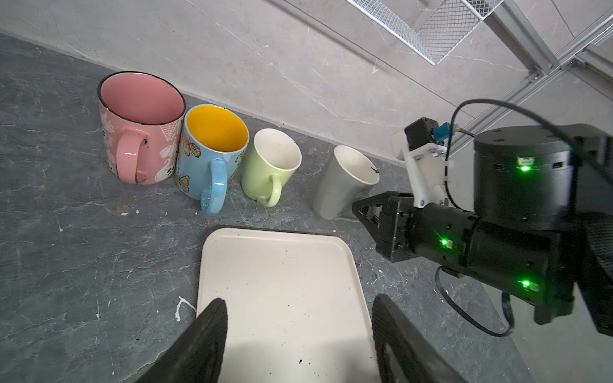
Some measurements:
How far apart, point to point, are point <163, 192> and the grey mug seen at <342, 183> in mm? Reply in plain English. Between point <163, 192> and the grey mug seen at <342, 183>, the distance is 269 millimeters.
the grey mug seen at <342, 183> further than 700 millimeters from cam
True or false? False
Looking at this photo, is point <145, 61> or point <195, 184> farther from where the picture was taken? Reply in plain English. Of point <145, 61> and point <195, 184>, the one with the larger depth is point <145, 61>.
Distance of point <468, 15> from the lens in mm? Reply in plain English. The z-distance from the camera to point <468, 15> is 381 millimeters.
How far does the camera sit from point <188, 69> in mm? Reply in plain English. From the look of it, point <188, 69> is 456 millimeters from the camera.
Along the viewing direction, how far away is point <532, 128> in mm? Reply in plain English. Relative to the camera, point <532, 128> sits at a depth of 169 millimeters.
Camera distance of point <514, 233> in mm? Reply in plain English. In this image, the depth of point <514, 233> is roughly 183 millimeters.
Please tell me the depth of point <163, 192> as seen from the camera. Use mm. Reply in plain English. Point <163, 192> is at a depth of 335 millimeters.
